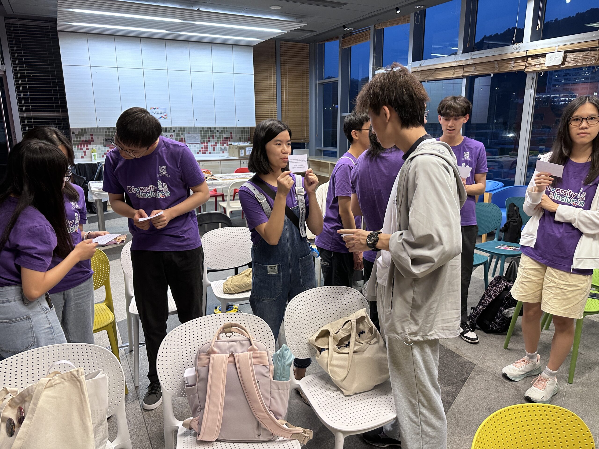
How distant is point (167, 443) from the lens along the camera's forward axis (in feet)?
5.03

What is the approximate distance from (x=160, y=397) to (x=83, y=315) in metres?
0.72

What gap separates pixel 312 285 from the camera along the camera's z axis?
204cm

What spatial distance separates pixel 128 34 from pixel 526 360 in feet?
25.6

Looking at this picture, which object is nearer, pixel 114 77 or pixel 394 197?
pixel 394 197

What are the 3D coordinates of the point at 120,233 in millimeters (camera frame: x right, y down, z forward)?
(-2718, 130, 5863)

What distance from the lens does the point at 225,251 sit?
2.83 meters

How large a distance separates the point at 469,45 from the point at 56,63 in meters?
6.97

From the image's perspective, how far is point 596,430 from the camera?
2.05m

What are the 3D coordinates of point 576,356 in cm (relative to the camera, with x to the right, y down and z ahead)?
(181, 86, 251)

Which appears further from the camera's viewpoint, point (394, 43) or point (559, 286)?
point (394, 43)

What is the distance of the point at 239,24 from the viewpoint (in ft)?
21.0

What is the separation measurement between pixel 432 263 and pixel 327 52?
8.36 m

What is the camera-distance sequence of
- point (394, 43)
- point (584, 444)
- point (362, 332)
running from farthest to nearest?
point (394, 43)
point (362, 332)
point (584, 444)

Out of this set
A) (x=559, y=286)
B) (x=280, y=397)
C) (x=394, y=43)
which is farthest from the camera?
(x=394, y=43)

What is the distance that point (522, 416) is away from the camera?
3.88ft

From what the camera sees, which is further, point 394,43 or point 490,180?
point 394,43

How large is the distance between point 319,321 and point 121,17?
19.9 ft

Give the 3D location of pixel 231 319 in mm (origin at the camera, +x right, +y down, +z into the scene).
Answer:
(-293, 412, 1666)

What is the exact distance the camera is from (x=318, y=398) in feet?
5.45

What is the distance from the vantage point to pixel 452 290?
145 cm

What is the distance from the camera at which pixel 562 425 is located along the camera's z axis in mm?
1168

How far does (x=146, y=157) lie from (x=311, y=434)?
1475 millimetres
